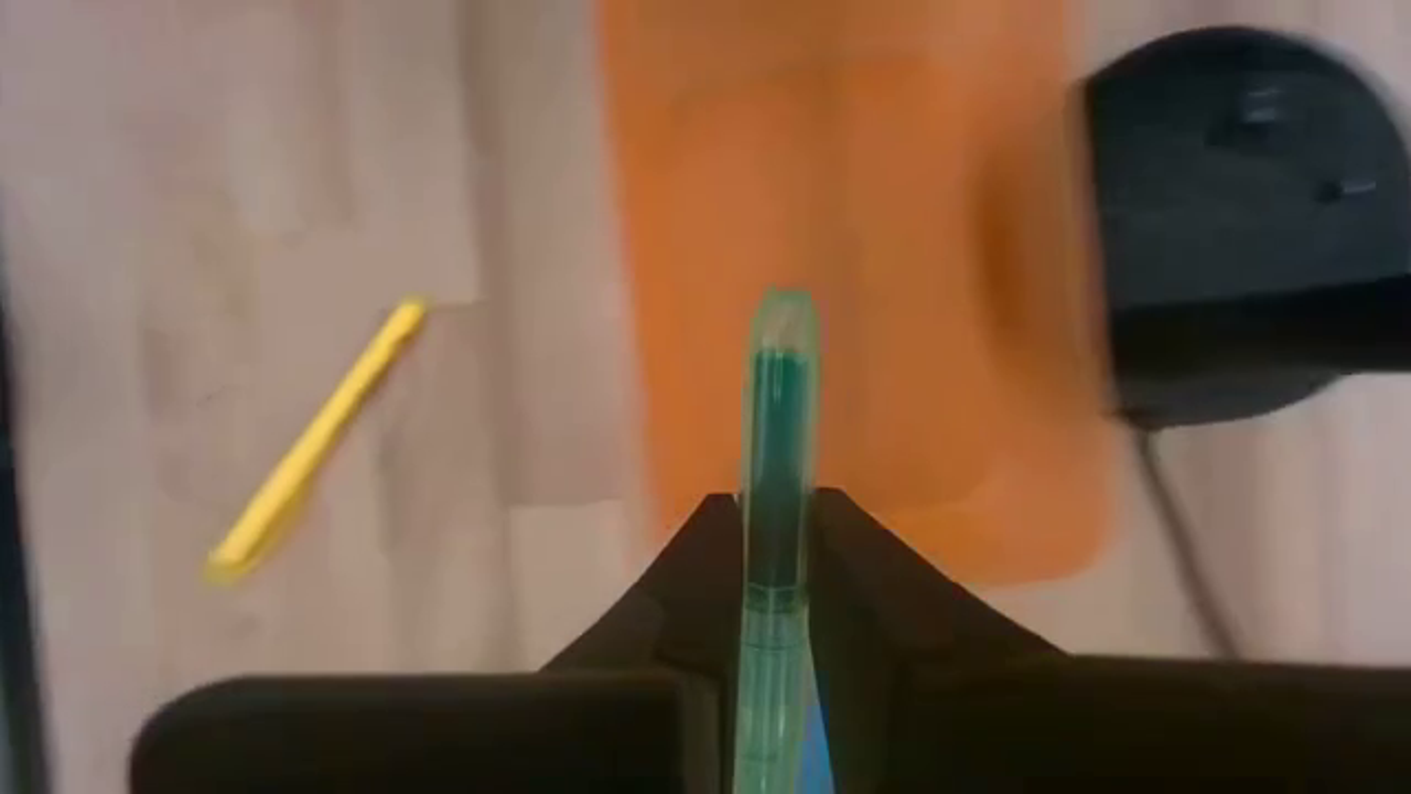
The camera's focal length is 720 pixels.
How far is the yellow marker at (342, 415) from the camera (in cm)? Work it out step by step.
Actual span ≈ 13.8 cm
Edge pixels: (217, 581), (426, 305)
Span in pixels = √((426 - 217)² + (581 - 305)²) = 346 px
Distance from the camera = focal length · actual span / span in pixels = 720 · 13.8 / 346 = 28.7 cm
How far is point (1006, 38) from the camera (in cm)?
25.2
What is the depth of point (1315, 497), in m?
0.253
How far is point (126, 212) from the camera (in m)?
0.278
